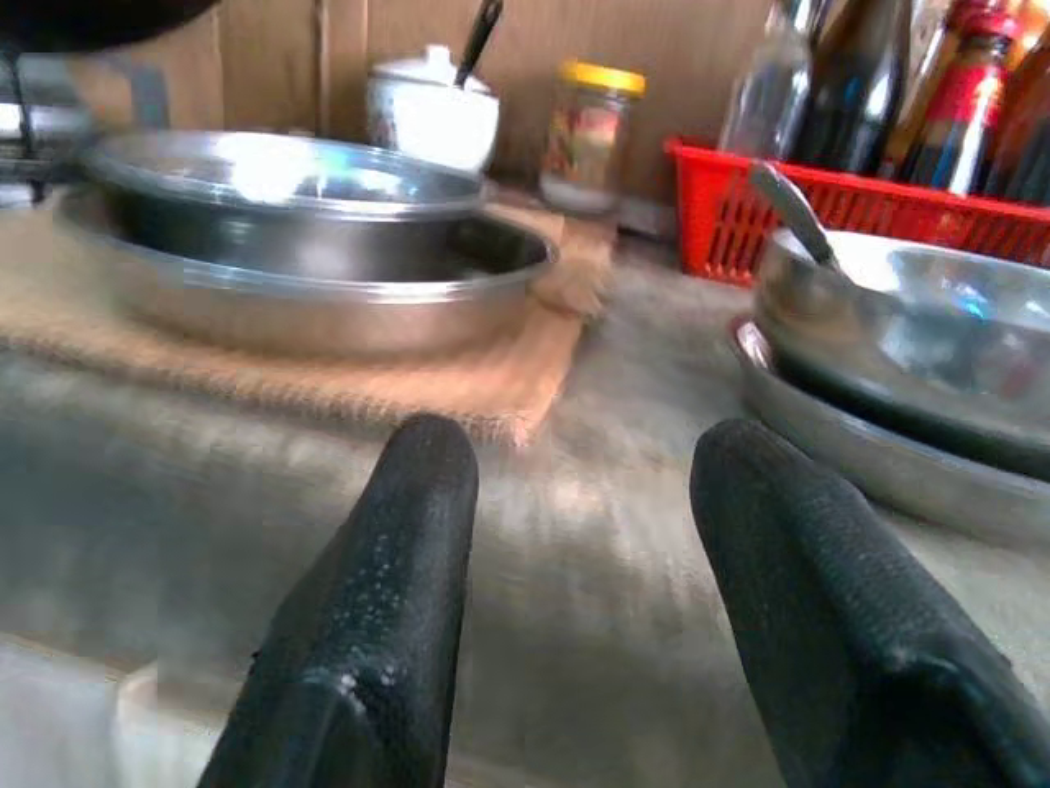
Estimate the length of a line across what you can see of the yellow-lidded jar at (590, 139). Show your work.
True span ≈ 6.5 cm
Edge pixels: (550, 131), (624, 146)
Span in the image = sqrt((624 - 550)^2 + (146 - 131)^2) = 76 px
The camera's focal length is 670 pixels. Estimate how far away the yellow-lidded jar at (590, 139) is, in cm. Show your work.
Depth = focal length * true span / span in the image = 670 * 6.5 / 76 = 57.3 cm
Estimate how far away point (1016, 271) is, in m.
0.27
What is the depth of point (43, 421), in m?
0.18
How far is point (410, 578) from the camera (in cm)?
6.3
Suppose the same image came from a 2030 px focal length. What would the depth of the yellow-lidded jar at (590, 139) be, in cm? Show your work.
Depth = focal length * true span / span in the image = 2030 * 6.5 / 76 = 173.6 cm
